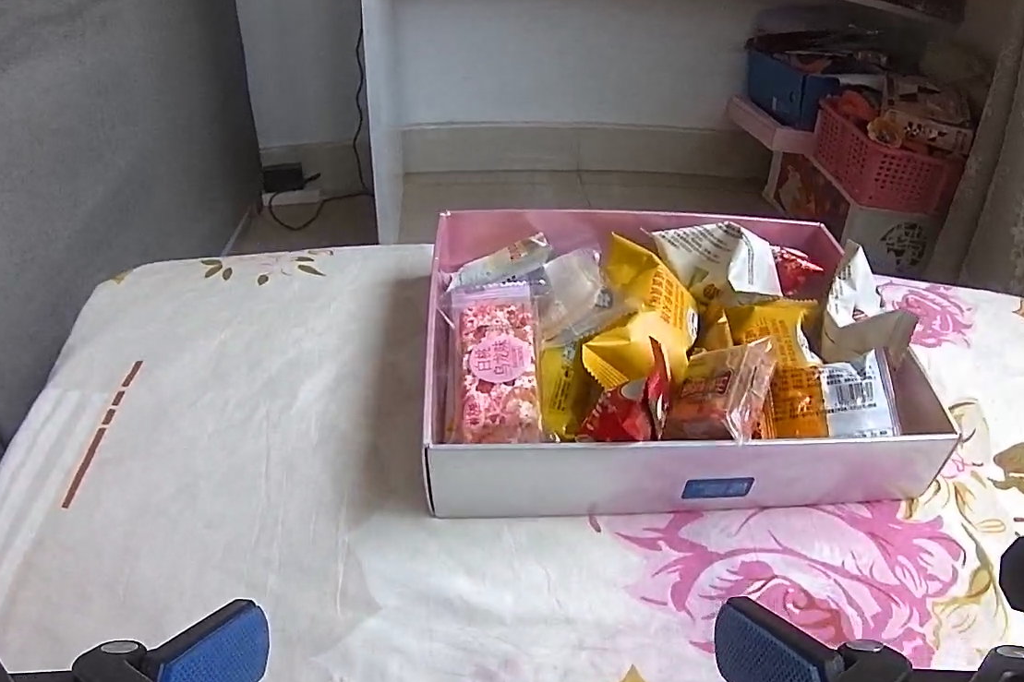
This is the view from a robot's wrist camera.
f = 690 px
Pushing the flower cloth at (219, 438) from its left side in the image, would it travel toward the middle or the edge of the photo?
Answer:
the middle
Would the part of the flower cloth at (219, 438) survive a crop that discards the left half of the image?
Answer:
no
